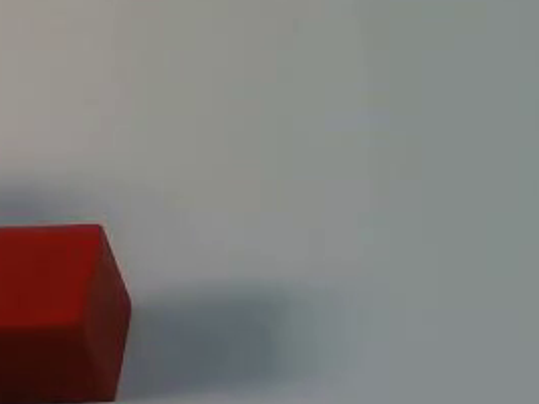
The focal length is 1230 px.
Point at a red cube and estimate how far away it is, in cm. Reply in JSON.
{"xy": [39, 320], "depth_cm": 44.5}
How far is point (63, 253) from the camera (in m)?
0.465
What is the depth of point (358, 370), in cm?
48.8
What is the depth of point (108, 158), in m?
0.572
